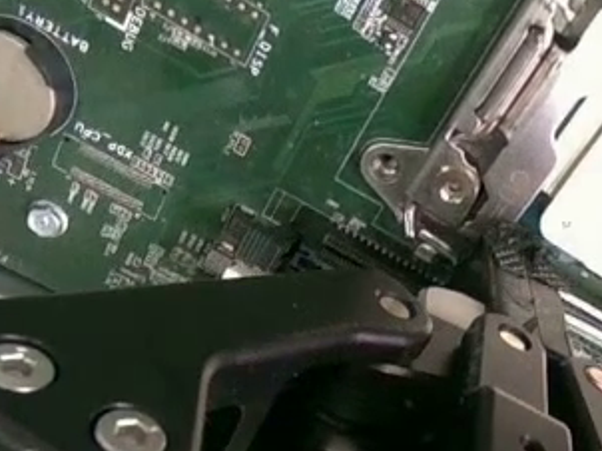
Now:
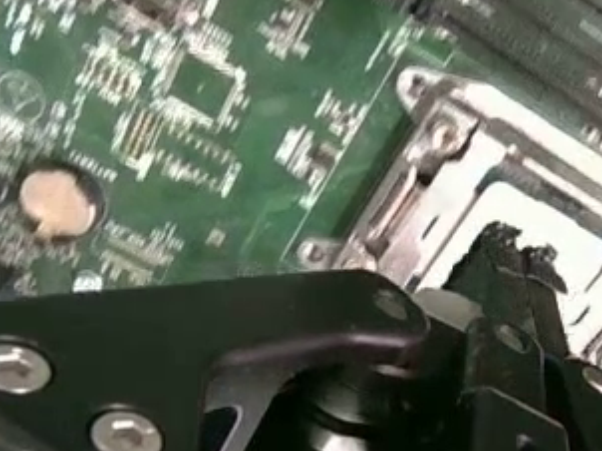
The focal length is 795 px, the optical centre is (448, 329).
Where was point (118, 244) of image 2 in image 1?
[94, 156]
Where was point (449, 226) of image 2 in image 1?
[601, 114]
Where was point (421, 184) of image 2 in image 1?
[561, 48]
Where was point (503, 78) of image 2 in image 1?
out of view
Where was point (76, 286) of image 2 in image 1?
[32, 224]
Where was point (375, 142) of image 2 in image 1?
out of view
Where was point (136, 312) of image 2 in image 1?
on the gripper
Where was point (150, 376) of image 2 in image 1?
on the gripper
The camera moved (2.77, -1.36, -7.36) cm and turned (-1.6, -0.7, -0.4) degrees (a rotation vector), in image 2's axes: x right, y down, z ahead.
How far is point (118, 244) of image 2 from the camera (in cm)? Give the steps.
Match in image 1: (94, 156)
Lens distortion: small
Corrected for the turn = (94, 156) rotated by (1.6, 0.7, 0.4) degrees = (105, 131)
Disparity in y = 131 - 244 = -113 px
Pixels from centre = 131 - 329 = -198 px
Depth = (focal length * move down - pixels from centre * move ahead) / disparity = (795 * (-1.36) - (-198) * (-7.36)) / (-113) = (-1081.2 - 1457.28) / (-113) = -2538.48 / (-113) = 22.5 cm
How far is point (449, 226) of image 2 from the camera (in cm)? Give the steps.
Match in image 1: (601, 114)
Lens distortion: small
Corrected for the turn = (601, 114) rotated by (1.6, 0.7, 0.4) degrees = (614, 91)
Disparity in x = 614 - 449 = 165 px
Pixels from centre = 614 - 448 = 166 px
Depth = (focal length * move right - pixels from centre * move ahead) / disparity = (795 * 2.77 - 166 * (-7.36)) / 165 = (2202.15 - (-1221.76)) / 165 = 3423.91 / 165 = 20.8 cm
